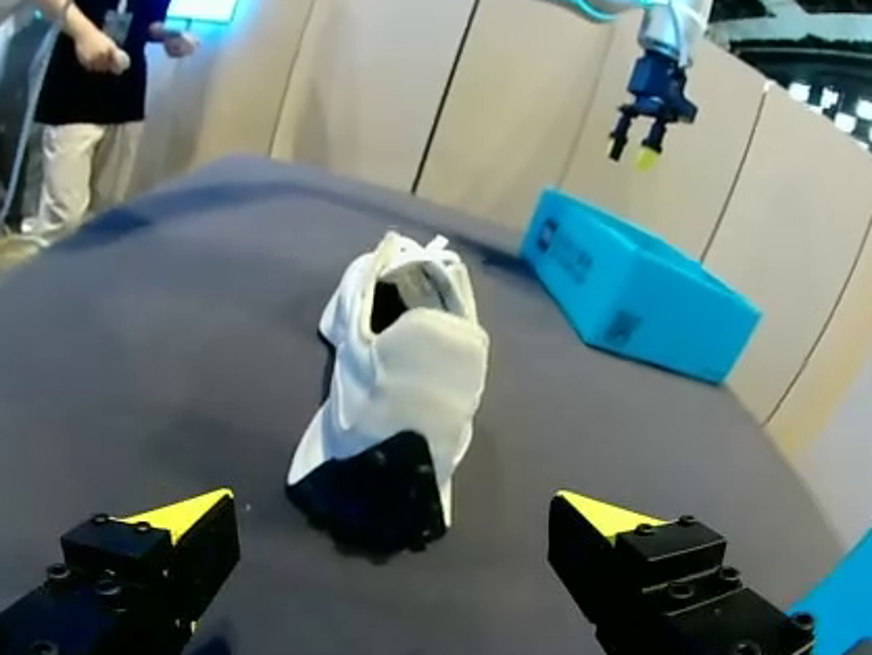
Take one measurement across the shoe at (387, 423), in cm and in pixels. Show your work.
Physical size ≈ 16.7 cm
Endpoints: (363, 546), (423, 247)
Size in the image = √((423 - 363)² + (546 - 247)²) = 305 px
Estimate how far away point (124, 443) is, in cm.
21.0
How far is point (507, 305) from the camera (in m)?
0.559
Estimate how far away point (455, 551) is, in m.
0.220
